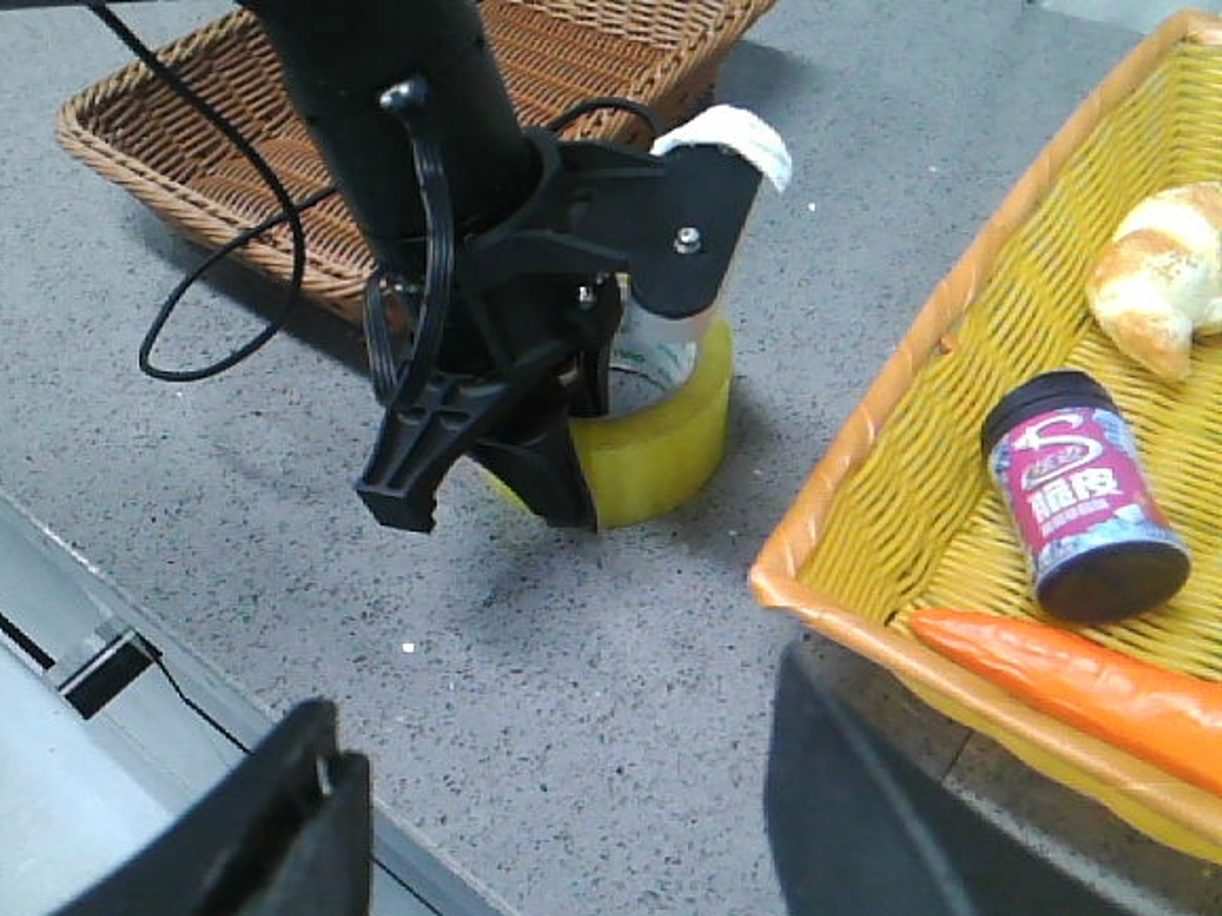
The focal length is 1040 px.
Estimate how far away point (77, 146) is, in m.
0.502
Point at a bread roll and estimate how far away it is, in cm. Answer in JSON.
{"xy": [1153, 290], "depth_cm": 41.7}
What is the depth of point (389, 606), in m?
0.399
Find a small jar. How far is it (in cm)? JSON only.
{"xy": [1106, 558], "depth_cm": 33.2}
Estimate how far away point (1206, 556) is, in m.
0.380
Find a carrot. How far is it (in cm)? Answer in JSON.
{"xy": [1153, 712], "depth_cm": 30.7}
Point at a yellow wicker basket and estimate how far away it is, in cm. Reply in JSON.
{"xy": [895, 528], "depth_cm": 36.3}
